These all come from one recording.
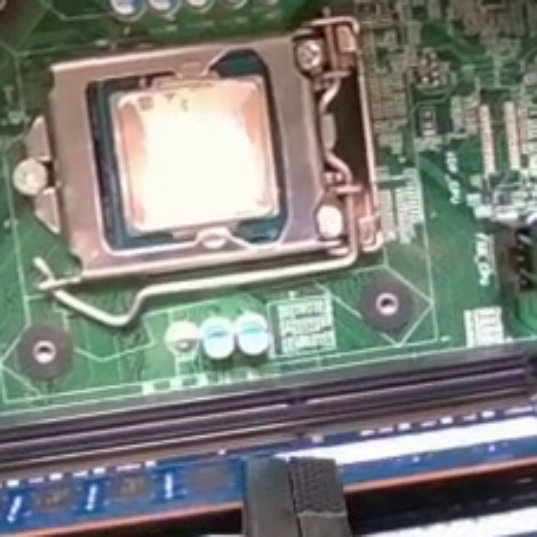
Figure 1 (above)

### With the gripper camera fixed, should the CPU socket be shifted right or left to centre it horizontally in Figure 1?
Right.

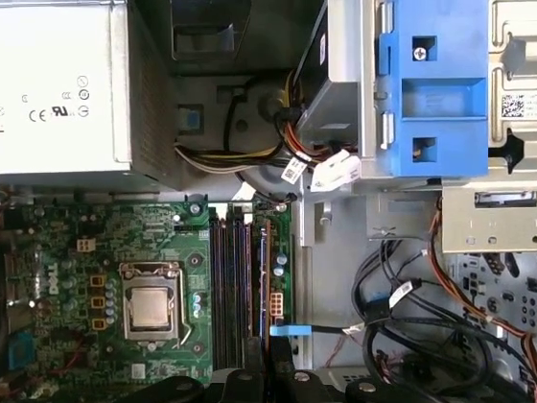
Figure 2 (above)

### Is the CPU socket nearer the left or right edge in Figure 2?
Left.

